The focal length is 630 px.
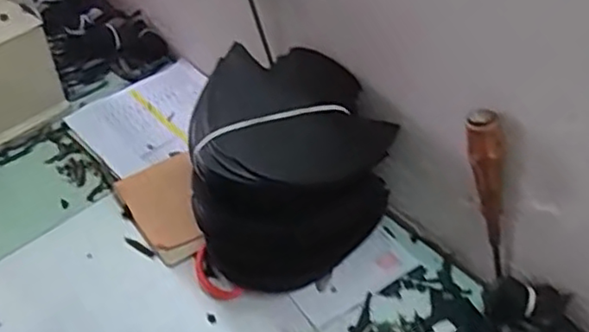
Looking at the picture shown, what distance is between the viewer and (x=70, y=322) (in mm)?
672

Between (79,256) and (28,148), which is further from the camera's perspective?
(28,148)

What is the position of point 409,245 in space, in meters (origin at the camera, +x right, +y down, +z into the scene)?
(0.138, 0.095, 0.755)

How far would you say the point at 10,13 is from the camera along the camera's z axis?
2.731 feet

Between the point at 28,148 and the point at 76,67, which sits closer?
the point at 28,148

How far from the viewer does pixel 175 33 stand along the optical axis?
1019 mm

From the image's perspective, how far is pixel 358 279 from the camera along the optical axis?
0.713 metres

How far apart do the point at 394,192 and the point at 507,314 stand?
0.650 ft

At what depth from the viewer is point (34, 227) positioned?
2.479ft

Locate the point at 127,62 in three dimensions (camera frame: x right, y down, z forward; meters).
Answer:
(-0.265, -0.163, 0.998)

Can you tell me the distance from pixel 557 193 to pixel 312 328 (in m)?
0.283

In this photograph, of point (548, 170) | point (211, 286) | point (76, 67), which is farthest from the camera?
point (76, 67)

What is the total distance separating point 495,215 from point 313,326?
22.2 cm

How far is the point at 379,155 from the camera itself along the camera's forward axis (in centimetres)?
65.4

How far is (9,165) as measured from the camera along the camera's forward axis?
83.9 cm

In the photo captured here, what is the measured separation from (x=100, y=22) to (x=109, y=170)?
0.993 feet

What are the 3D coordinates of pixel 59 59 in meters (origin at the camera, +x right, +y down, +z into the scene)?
(-0.365, -0.166, 0.979)

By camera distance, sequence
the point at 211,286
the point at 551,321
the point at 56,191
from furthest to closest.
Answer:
the point at 56,191, the point at 211,286, the point at 551,321

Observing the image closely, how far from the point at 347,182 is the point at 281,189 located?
7.6 centimetres

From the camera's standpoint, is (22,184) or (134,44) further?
(134,44)

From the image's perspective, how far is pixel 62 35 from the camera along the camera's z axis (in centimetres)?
101.3

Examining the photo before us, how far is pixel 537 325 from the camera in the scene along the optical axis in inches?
24.68

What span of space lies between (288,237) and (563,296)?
11.17 inches
